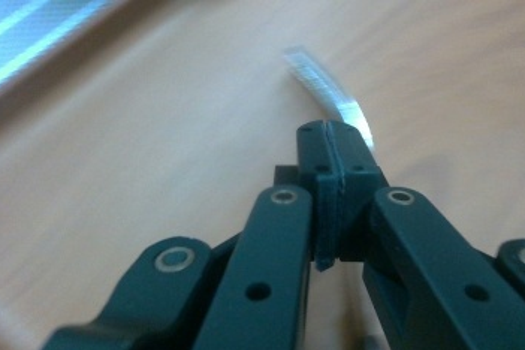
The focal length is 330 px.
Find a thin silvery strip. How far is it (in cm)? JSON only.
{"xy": [329, 93], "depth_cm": 12.6}
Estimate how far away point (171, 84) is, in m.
0.116
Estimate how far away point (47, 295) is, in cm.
10.3
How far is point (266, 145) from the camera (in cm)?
12.0
